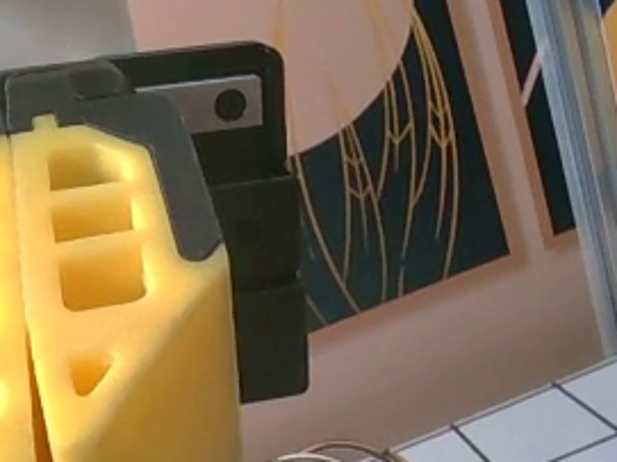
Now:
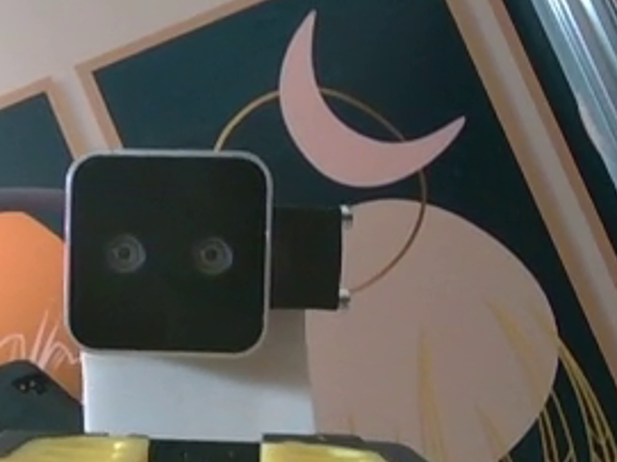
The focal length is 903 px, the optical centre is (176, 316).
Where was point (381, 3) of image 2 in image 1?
out of view
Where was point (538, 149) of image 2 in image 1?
out of view
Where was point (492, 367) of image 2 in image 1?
[346, 34]
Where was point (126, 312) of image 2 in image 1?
moved
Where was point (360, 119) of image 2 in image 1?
out of view
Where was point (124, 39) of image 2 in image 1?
out of view
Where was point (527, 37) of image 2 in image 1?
out of view
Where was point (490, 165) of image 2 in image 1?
out of view
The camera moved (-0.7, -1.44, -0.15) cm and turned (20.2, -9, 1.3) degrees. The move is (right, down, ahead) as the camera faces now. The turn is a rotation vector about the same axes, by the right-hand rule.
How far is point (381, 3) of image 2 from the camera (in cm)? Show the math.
In image 1: out of view, so can't triangulate
Estimated depth ≈ 77.4 cm
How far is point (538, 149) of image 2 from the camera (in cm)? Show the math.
In image 1: out of view, so can't triangulate
Estimated depth ≈ 76.7 cm
